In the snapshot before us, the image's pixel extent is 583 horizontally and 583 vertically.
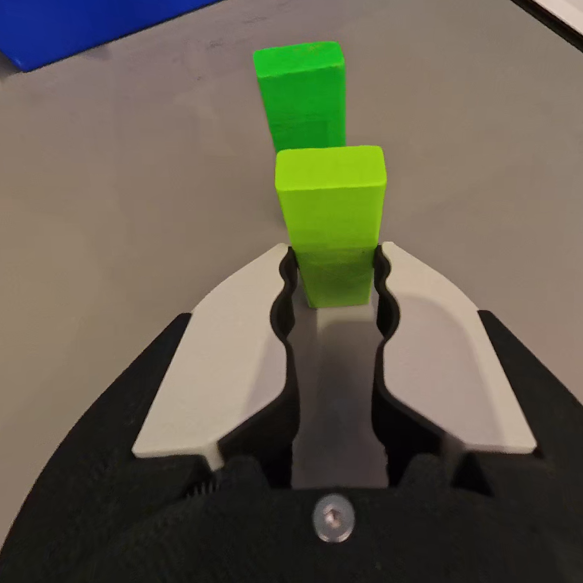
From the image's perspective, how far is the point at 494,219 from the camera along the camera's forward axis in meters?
0.18

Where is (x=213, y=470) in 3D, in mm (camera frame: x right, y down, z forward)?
(-13, 31, 68)

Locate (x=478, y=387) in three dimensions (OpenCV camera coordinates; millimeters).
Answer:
(39, 20, 71)

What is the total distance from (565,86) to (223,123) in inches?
8.92

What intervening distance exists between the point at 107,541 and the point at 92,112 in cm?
26.2

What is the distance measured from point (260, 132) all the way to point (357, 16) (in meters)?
0.14

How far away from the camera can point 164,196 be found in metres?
0.21

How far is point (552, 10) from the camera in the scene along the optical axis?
22.9cm

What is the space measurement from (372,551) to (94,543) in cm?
4.0

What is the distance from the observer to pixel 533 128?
0.647 ft

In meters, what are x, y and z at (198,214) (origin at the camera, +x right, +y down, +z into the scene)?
(-0.049, -0.044, 0.205)

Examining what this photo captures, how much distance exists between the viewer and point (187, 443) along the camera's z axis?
6.9 cm

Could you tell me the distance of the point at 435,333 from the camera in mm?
84

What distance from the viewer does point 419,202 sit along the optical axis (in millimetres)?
189

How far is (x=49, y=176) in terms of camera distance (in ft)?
0.75

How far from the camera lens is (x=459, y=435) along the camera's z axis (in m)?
0.06
